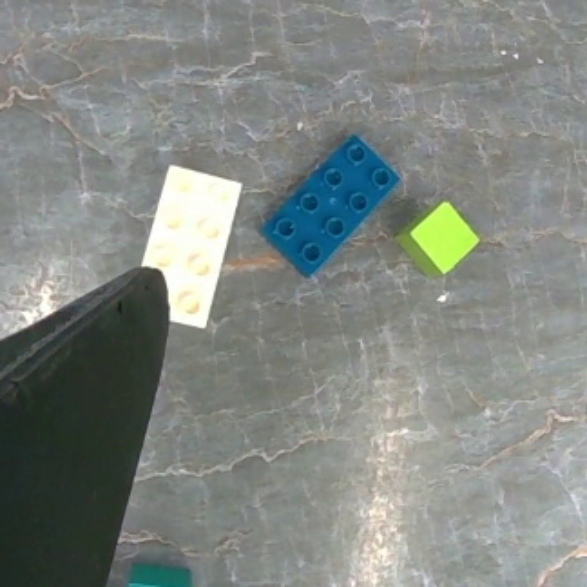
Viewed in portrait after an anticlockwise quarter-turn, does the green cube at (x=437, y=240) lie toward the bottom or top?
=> top
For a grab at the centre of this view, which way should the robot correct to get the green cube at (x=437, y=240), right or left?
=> right
